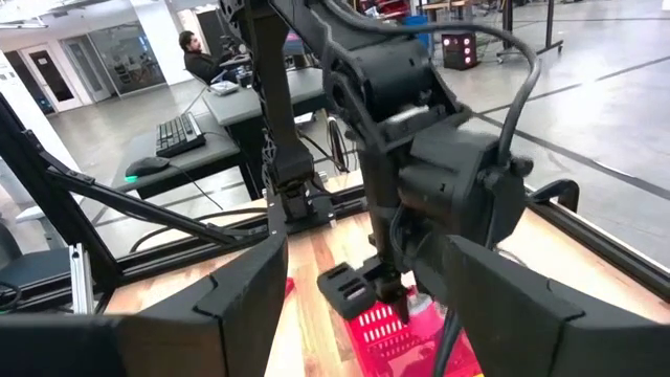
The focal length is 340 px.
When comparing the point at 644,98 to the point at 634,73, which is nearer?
the point at 644,98

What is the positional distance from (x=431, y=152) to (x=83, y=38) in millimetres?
5935

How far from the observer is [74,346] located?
0.04 meters

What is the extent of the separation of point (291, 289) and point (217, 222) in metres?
0.31

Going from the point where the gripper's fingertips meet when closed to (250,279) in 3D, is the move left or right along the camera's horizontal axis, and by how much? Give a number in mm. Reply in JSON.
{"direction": "left", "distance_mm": 29}

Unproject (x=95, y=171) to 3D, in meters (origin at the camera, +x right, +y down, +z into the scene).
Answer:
(-2.135, -0.172, 3.010)

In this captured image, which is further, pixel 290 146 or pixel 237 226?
pixel 237 226

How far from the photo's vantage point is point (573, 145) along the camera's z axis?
2.38 m

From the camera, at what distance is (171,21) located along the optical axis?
465.8cm

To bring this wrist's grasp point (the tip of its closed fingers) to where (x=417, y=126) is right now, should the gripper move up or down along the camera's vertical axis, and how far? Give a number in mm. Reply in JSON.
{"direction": "up", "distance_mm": 64}

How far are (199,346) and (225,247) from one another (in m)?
0.60

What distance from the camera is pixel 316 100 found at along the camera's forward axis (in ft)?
3.51

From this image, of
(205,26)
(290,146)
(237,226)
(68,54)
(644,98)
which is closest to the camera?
(290,146)

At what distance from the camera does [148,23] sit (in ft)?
15.05

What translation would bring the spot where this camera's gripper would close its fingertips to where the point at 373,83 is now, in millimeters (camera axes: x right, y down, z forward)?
(16, -92, 124)

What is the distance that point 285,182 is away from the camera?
0.59 metres

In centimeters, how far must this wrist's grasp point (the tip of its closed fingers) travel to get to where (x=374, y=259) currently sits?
21.6

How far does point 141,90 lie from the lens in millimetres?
5194

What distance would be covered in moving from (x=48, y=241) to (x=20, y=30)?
454.1 cm

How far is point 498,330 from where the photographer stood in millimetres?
77

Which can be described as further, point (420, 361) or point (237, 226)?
point (237, 226)

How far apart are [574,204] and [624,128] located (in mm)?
2568

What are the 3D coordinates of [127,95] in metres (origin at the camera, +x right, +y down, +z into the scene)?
(-3.202, -1.459, 5.200)

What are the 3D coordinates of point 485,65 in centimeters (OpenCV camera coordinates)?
(206.0, -171.6, 464.1)

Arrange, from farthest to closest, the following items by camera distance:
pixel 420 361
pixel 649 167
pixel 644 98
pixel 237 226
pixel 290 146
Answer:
pixel 644 98, pixel 649 167, pixel 237 226, pixel 290 146, pixel 420 361

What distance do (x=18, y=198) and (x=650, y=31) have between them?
731.4cm

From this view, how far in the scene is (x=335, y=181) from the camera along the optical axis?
0.79 metres
